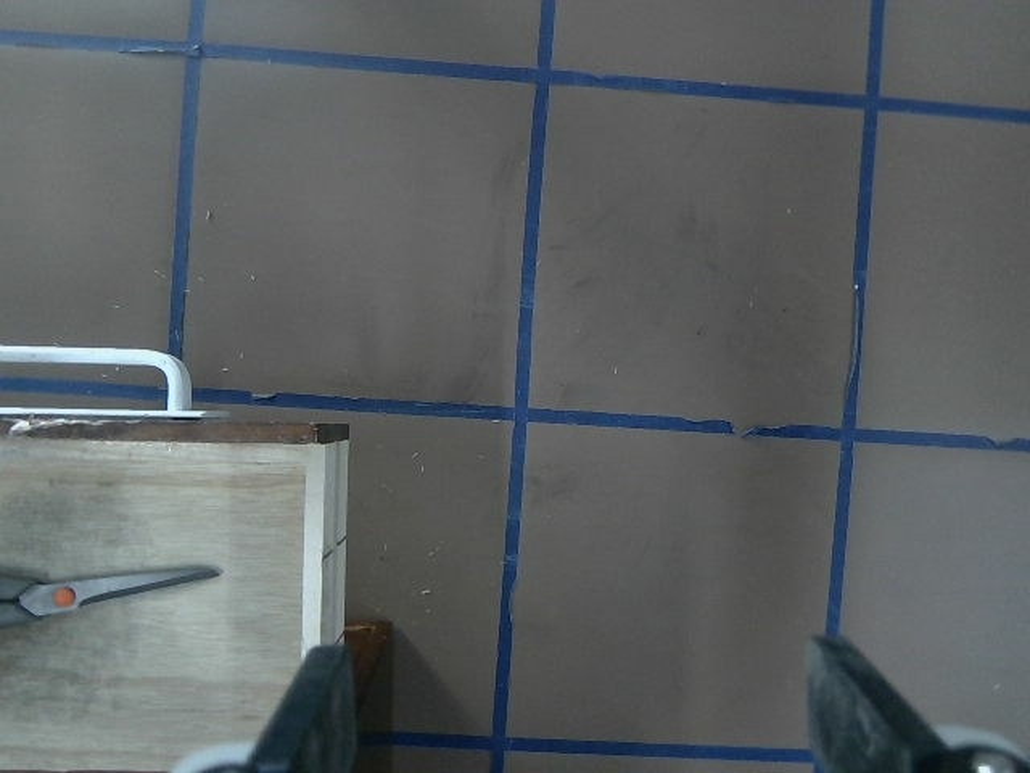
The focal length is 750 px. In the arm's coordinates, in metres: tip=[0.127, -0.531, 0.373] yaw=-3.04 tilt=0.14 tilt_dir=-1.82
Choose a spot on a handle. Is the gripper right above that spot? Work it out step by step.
Handle: at (70, 355)
Spot straight below the gripper: (516, 484)
Offset right in the image ~ -0.229 m
Offset up in the image ~ 0.088 m
Image right, in the arm's axes = (cos(yaw), sin(yaw)) = (cos(-3.04), sin(-3.04)) = (-0.995, -0.101)
Image up, in the arm's axes = (-sin(yaw), cos(yaw)) = (0.101, -0.995)
Move = offset right * image right + offset up * image up = -0.229 * (-0.995, -0.101) + 0.088 * (0.101, -0.995) = (0.237, -0.064) m
Target = tip + move = (0.127, -0.531) + (0.237, -0.064) = (0.364, -0.595) m
Distance to move = sqrt(0.237**2 + (-0.064)**2) = 0.245 m
Lined up (within 0.02 m)? 0.245 >= 0.02, so no
